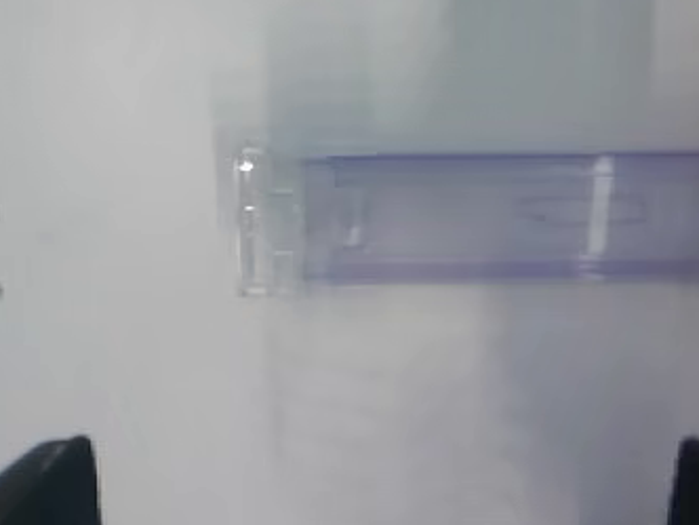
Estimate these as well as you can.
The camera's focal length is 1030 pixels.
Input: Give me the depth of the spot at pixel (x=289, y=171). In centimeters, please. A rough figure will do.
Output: 26 cm
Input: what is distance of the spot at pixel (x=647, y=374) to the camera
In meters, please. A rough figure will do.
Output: 0.28 m
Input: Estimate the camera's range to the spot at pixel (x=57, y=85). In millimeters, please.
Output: 256 mm
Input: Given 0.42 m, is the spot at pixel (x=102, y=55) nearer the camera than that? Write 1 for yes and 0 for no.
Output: 1
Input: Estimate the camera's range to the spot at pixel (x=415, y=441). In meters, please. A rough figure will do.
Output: 0.29 m
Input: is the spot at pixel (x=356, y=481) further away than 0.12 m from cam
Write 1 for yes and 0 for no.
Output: 1
